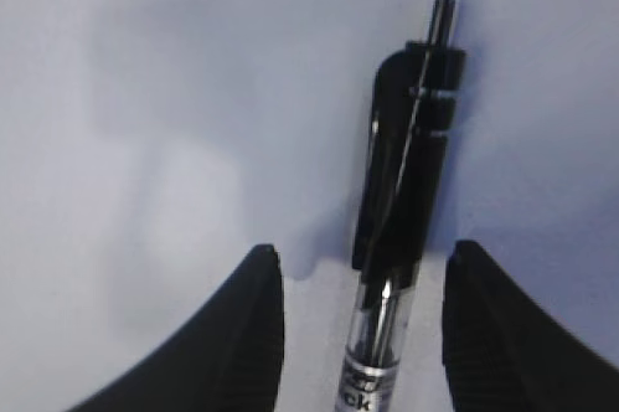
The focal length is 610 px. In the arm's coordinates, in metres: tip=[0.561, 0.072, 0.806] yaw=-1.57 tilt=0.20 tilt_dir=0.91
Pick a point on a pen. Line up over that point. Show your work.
Pen: pixel (398, 231)
Going straight down, the gripper lands at: (359, 259)
Gap right in the image: about 0.007 m
Gap up in the image: about 0.006 m
Image right, in the arm's axes = (cos(yaw), sin(yaw)) = (cos(-1.57), sin(-1.57)) = (0.001, -1.000)
Image up, in the arm's axes = (-sin(yaw), cos(yaw)) = (1.000, 0.001)
Move = gap right * image right + gap up * image up = 0.007 * (0.001, -1.000) + 0.006 * (1.000, 0.001) = (0.006, -0.007) m
Goal = tip + move = (0.561, 0.072) + (0.006, -0.007) = (0.567, 0.065) m
Distance to move = sqrt(0.006^2 + (-0.007)^2) = 0.009 m
Lined up to begin with (within 0.02 m)? 0.009 < 0.02, so yes
